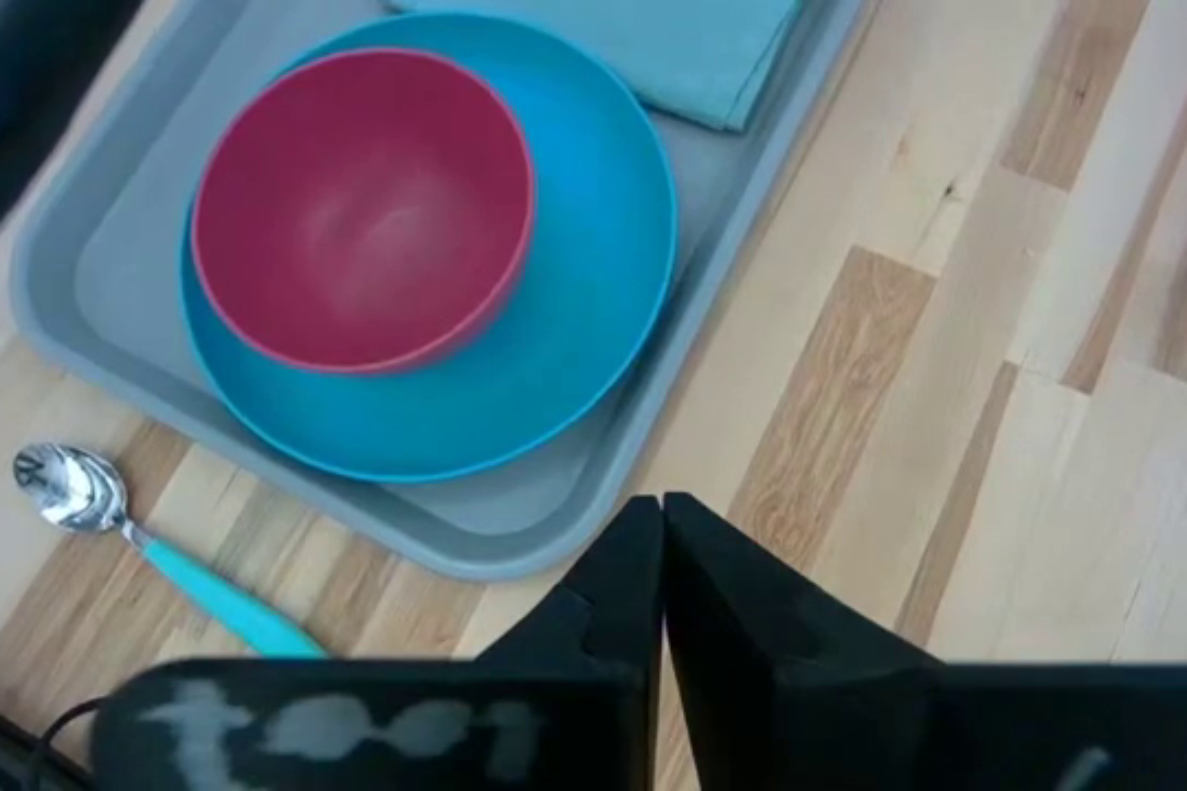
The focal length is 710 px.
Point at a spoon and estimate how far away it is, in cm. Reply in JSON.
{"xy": [71, 482], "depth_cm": 35.7}
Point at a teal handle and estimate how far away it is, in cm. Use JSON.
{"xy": [267, 629], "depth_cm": 33.8}
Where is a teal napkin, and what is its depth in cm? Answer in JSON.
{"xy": [691, 47], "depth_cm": 39.5}
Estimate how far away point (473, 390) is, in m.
0.363
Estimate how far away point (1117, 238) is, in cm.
36.3
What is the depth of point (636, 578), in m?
0.076
